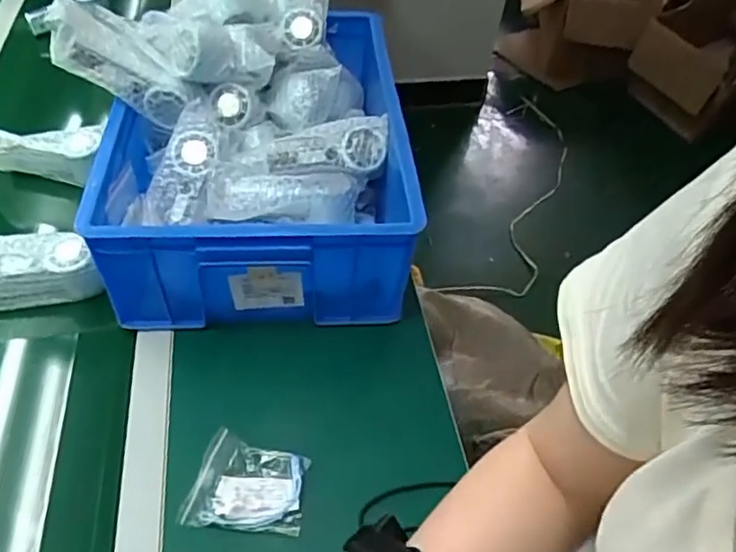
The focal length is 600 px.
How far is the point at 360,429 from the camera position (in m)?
0.714

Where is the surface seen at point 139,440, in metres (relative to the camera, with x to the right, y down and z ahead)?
(-0.272, 0.196, 0.693)

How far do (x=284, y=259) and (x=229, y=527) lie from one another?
258 mm

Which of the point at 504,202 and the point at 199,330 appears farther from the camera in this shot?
the point at 504,202

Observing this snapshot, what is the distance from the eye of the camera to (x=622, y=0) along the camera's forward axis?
2.107 metres

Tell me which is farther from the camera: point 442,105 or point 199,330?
point 442,105

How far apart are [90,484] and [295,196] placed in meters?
0.387

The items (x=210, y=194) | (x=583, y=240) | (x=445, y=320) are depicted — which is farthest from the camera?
(x=583, y=240)

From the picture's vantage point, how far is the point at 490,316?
1260mm

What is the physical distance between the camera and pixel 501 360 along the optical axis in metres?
1.205

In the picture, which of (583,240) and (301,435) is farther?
(583,240)

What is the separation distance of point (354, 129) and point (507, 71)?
183.8cm

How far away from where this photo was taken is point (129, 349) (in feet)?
2.160

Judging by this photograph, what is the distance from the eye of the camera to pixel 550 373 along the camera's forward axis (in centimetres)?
119.7

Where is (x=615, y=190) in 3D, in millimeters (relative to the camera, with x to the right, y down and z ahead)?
(777, -271, 1945)

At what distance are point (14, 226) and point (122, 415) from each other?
17.07 inches

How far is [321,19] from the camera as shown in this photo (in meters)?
0.795

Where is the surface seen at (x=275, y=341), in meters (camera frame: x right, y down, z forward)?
(-0.109, 0.077, 0.694)

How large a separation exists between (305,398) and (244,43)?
0.435m

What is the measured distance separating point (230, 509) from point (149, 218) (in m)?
0.341

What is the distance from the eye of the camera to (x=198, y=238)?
0.568 m

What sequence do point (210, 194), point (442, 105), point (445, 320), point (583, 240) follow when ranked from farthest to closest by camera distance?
point (442, 105) > point (583, 240) > point (445, 320) > point (210, 194)

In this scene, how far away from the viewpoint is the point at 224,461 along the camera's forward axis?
22.50 inches
